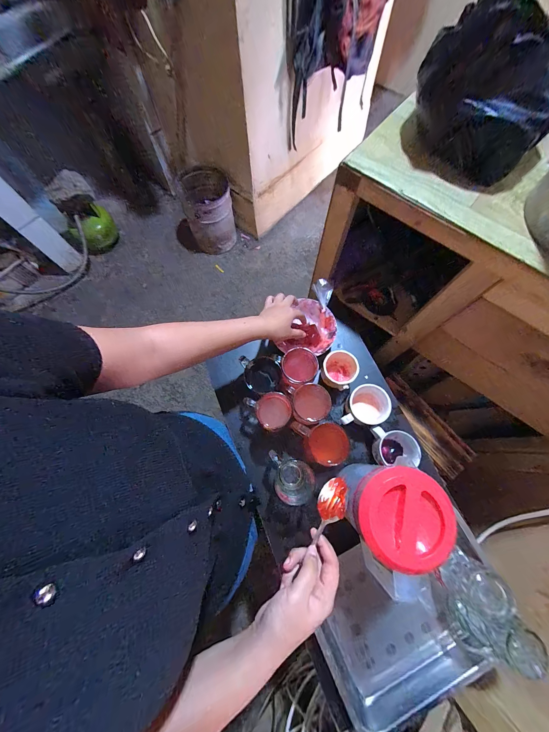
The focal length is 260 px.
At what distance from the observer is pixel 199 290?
1.643 meters

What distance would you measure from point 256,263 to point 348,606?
1.612m

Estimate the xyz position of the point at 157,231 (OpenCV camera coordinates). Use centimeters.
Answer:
(-70.2, -80.8, 155.6)

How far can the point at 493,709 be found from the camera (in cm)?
44.7

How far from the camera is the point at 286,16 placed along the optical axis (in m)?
1.006

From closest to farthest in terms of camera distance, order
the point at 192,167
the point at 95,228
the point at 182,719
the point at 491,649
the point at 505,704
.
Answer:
the point at 182,719 → the point at 491,649 → the point at 505,704 → the point at 192,167 → the point at 95,228

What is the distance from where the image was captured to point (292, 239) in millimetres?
1604

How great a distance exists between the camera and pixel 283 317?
1.695 feet

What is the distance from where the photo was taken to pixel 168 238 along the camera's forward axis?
157.4cm

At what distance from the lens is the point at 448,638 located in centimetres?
48.5

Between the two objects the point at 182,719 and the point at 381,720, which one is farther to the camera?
the point at 381,720

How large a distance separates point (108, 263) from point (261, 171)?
107.1 centimetres

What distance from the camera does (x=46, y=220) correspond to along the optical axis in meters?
1.449

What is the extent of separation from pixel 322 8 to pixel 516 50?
1206 millimetres

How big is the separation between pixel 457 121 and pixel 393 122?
0.130 meters

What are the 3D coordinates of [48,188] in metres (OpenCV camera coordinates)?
(-1.161, -0.911, 1.327)

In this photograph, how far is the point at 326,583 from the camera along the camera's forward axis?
0.305 m

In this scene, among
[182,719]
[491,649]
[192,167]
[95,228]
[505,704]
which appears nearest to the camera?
[182,719]

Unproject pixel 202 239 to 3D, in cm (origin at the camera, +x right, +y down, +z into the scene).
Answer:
(-43.3, -76.3, 155.5)

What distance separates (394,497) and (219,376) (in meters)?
0.430

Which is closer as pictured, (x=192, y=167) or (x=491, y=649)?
(x=491, y=649)

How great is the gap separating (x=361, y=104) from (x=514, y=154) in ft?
5.105

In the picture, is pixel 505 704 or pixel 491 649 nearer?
pixel 491 649
